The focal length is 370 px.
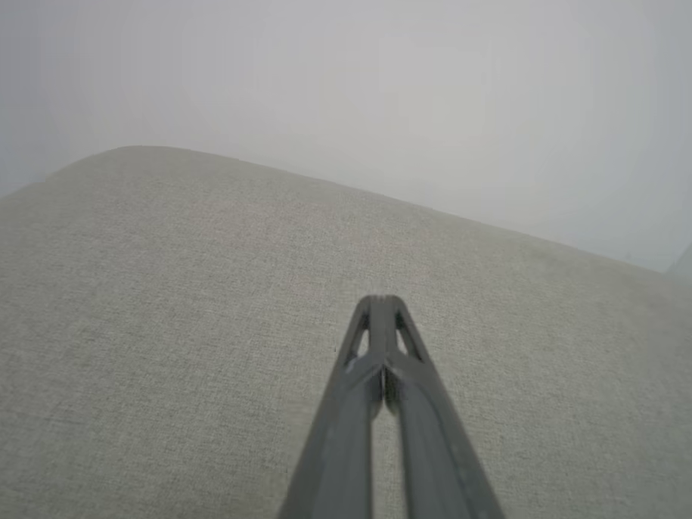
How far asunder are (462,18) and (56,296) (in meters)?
0.626

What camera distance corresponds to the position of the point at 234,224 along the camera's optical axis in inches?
14.66

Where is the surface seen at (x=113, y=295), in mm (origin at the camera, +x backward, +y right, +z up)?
(-271, -161, -25)

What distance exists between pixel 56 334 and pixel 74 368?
0.033 meters

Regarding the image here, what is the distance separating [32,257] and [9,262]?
1.4 centimetres

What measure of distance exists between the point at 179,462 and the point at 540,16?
0.713 m

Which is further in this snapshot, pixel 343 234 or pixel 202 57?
pixel 202 57

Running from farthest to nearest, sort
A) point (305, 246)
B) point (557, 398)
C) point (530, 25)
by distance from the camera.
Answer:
point (530, 25), point (305, 246), point (557, 398)

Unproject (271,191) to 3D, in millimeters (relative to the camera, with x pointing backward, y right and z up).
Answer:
(-460, -87, 82)

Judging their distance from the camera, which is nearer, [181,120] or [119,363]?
[119,363]

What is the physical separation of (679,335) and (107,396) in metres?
0.519

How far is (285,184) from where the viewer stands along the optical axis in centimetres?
49.0

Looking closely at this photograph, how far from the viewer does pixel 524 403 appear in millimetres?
249

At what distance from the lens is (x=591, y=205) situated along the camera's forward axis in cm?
70.2

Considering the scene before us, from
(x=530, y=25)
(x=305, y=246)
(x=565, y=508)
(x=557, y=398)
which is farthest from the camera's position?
(x=530, y=25)

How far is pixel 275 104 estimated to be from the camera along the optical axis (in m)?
0.670

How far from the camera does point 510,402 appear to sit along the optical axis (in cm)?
24.7

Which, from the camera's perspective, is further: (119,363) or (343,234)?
(343,234)

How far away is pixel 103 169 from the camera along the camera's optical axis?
1.460 feet

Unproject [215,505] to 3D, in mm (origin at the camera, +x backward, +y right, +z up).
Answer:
(-177, -63, -119)

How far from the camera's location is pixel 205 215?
377mm

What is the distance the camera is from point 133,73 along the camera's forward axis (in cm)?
66.7

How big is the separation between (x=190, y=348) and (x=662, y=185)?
86.7cm
